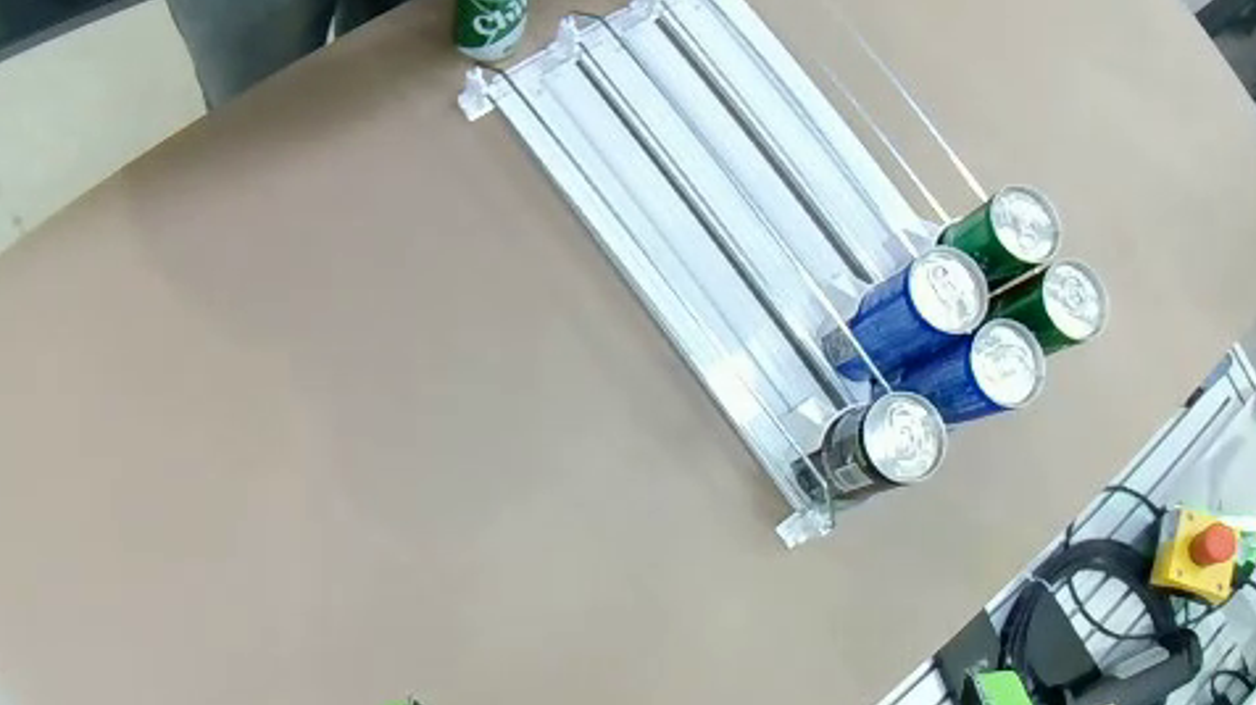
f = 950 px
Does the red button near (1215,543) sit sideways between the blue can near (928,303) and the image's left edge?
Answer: no
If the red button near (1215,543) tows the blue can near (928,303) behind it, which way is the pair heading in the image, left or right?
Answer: right
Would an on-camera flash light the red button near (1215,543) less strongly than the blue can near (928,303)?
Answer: yes
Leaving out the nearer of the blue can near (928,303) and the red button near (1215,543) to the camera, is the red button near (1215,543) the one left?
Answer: yes
